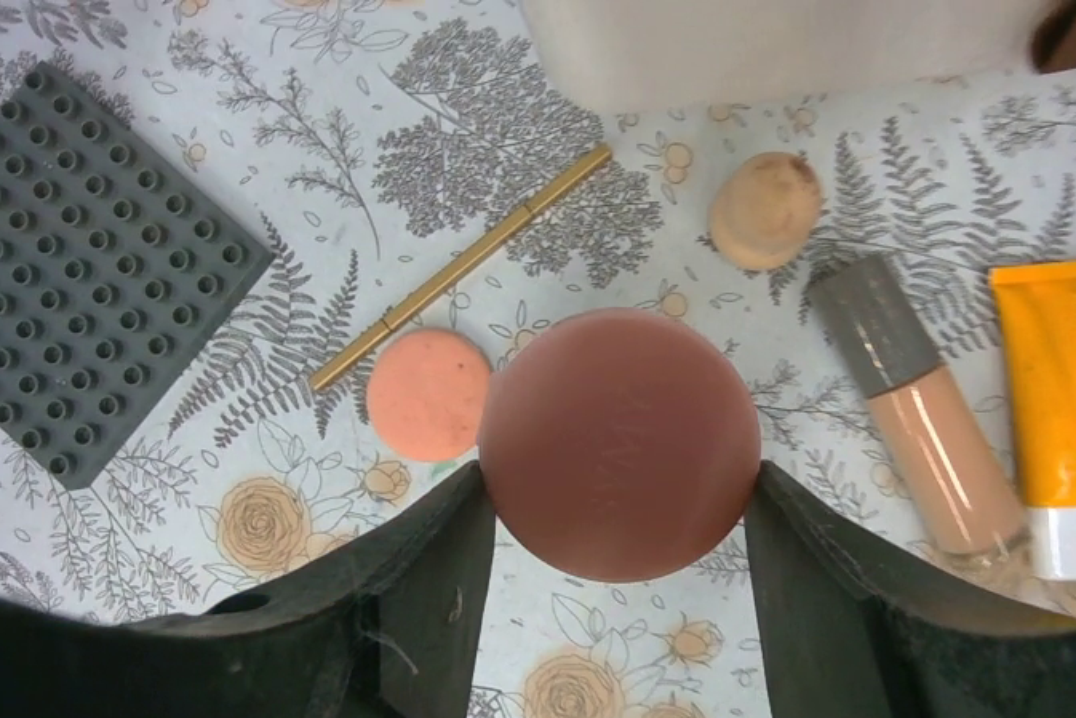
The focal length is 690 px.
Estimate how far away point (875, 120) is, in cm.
27.2
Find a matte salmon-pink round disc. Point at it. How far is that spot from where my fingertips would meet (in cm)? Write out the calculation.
Where the fingertips would meet: at (620, 477), depth ≈ 14.9 cm
Matte salmon-pink round disc: at (430, 371), depth ≈ 27.4 cm
Ahead = object depth - fingertip depth = 27.4 - 14.9 = 12.5 cm
Right of the fingertips ≈ -7.6 cm
Down from the fingertips ≈ -2.6 cm
Straight-line distance = sqrt(ahead^2 + right^2 + down^2) = sqrt(12.5^2 + (-7.6)^2 + (-2.6)^2) = 14.9 cm
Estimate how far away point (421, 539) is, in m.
0.10
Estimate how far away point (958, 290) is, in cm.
26.9
